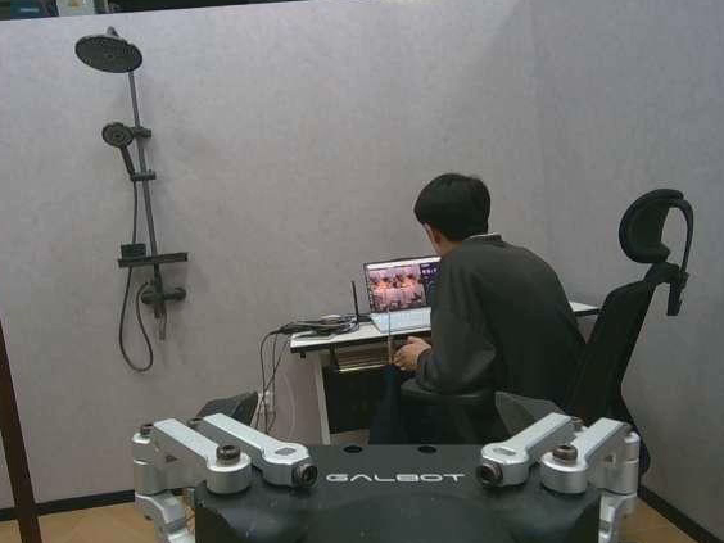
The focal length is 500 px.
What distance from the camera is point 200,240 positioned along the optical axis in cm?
229.0

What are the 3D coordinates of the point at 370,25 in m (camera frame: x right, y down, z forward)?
(0.037, -1.126, 2.320)

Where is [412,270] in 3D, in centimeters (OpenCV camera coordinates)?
(22.1, -0.5, 221.4)

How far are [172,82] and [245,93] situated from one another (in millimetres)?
324

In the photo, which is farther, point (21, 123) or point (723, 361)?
point (21, 123)

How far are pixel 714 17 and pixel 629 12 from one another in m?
0.378

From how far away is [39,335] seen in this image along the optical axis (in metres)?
2.232

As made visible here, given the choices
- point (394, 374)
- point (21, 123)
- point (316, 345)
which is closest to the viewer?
point (394, 374)

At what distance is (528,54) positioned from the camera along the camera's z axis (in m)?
2.399

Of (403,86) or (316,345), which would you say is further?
(403,86)

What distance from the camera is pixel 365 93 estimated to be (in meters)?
2.333

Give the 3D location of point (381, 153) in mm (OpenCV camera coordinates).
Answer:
(91, -548, 2355)

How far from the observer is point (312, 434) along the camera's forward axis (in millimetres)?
2352

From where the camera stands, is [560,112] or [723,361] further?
[560,112]

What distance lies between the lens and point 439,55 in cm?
235.9

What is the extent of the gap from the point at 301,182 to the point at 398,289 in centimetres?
66.9

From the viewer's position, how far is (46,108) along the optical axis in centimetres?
219.2

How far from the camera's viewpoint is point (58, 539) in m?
2.060

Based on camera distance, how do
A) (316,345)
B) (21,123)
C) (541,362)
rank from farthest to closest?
(21,123), (316,345), (541,362)

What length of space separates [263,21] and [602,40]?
1.411 m

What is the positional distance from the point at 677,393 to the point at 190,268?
1.982m

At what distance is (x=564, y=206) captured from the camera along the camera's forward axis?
89.42 inches

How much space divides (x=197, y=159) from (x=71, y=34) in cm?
75.4
